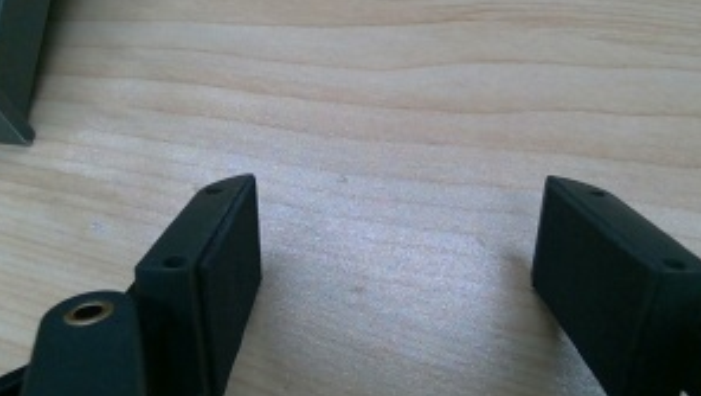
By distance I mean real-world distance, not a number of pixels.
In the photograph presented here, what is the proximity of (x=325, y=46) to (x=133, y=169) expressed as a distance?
0.06 metres

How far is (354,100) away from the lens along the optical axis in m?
0.13

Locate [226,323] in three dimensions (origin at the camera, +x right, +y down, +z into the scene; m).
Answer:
(-0.018, 0.018, 0.074)

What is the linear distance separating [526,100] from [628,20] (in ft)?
0.14

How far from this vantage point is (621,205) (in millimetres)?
81

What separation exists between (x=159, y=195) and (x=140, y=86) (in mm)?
33

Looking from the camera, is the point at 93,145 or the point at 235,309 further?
the point at 93,145

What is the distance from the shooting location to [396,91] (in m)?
0.13

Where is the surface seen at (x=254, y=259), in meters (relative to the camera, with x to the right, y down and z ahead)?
(-0.018, 0.011, 0.095)

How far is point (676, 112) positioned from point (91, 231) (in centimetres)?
14.0

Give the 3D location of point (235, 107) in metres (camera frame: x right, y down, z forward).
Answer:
(-0.028, -0.022, 0.127)

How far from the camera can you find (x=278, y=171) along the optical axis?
11.8 centimetres

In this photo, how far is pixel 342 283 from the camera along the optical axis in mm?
105

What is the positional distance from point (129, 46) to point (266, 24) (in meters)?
0.04

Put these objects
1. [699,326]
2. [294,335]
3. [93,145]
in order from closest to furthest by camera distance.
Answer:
[699,326] < [294,335] < [93,145]

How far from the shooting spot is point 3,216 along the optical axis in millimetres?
113

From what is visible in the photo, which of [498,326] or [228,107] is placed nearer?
[498,326]

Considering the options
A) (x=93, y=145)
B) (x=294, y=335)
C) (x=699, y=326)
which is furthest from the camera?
(x=93, y=145)

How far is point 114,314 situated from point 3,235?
0.224 feet

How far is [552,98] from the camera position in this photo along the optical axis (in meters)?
0.13

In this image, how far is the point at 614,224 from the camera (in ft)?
0.24

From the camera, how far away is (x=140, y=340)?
0.06 metres

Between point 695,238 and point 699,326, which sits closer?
point 699,326
